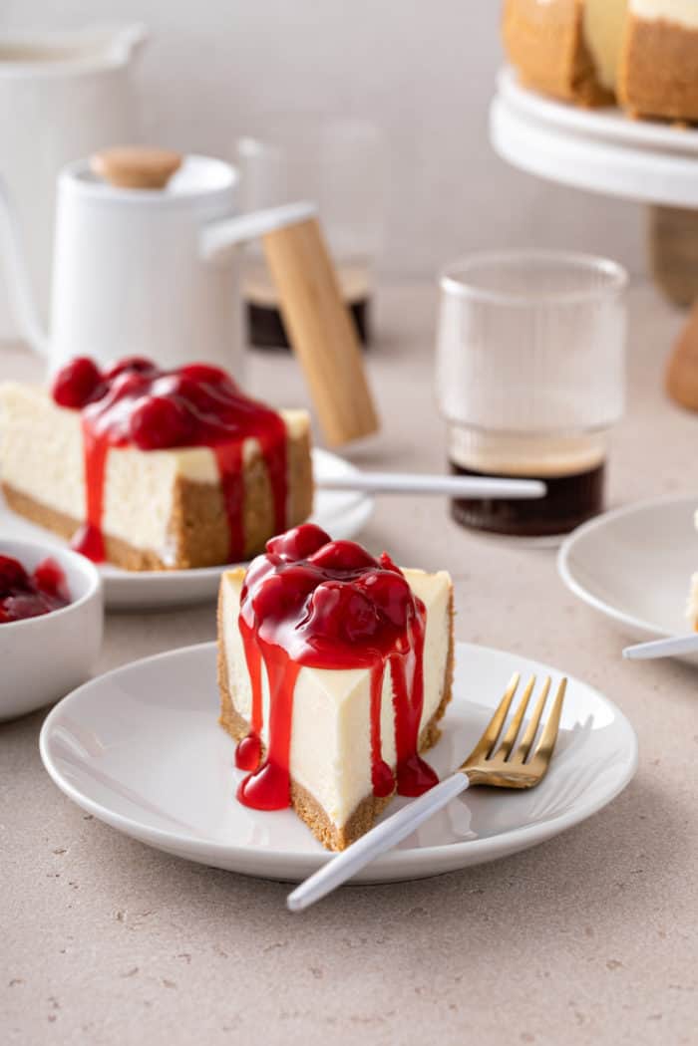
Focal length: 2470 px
Let me know the length of the glass of dark liquid at 530,383. I need it in m.
=> 0.110 meters
Let me know the length of the round white plate at 194,777. I need it in m.
=> 0.168 meters
For my lab report, what is the width of the glass of dark liquid at 530,383, in m?
=> 0.071 meters
how wide the slice of cheesecake at 334,677 is, in m?
=> 0.065 meters
